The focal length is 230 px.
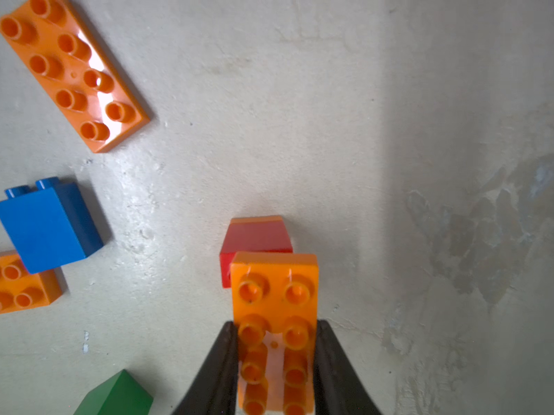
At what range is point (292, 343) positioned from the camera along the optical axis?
3.44 inches

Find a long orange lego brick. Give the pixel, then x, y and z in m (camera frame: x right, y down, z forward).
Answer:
(275, 305), at (-0.001, 0.034, 0.088)

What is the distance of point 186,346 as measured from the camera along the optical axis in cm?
16.3

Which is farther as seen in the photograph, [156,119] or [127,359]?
[127,359]

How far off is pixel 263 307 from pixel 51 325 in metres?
0.157

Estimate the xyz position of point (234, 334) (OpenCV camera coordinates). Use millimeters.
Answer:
(-15, 44, 86)

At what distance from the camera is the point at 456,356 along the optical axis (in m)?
0.192

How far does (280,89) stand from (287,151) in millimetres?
33

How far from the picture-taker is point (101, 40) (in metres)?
0.118

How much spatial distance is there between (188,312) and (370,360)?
14.3cm

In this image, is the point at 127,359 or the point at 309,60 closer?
the point at 309,60

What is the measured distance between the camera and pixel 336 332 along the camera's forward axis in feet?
0.571

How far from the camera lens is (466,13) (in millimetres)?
134

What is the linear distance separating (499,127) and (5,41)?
0.925ft

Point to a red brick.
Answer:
[255, 235]

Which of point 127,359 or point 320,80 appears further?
point 127,359

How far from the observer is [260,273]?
86mm

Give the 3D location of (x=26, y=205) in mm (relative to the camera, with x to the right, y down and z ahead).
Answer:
(-127, -1, 117)

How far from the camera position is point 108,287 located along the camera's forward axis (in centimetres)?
14.8
